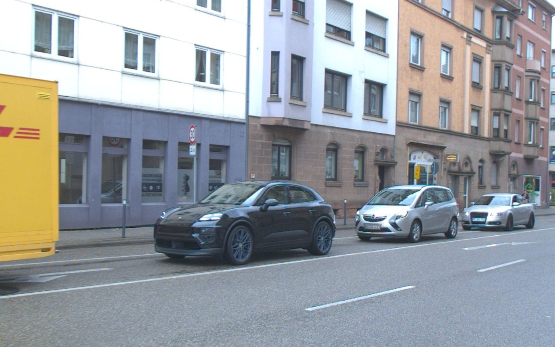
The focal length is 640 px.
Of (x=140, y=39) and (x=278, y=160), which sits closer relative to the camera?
(x=140, y=39)

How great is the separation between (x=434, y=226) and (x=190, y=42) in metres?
10.3

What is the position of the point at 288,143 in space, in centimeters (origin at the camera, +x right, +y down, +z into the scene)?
(45, -121, 2763)

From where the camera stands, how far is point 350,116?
30997 millimetres

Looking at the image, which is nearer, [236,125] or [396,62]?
[236,125]

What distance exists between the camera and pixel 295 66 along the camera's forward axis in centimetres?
2828

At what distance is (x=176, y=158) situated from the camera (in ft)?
71.9

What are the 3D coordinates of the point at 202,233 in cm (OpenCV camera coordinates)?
(-141, 108, 1203)

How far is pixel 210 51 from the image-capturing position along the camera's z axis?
920 inches

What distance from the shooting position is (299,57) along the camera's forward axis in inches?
1053

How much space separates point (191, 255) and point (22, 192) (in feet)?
13.1

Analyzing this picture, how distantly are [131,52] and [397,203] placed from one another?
9.73m

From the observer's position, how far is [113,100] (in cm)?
1992

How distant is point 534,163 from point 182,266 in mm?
48066

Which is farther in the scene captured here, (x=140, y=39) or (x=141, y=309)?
(x=140, y=39)

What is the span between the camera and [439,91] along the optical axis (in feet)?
134

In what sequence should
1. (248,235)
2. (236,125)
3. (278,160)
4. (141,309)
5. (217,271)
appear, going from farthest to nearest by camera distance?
(278,160) > (236,125) > (248,235) > (217,271) > (141,309)

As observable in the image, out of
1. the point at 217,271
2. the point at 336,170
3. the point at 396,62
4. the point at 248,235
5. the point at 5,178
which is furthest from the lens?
the point at 396,62

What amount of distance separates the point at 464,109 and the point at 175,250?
110 ft

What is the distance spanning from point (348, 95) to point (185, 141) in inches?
446

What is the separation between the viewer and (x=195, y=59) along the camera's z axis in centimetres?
2272

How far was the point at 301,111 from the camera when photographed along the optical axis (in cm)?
2675

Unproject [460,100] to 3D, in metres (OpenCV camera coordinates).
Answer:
(11.74, -4.45, 41.87)
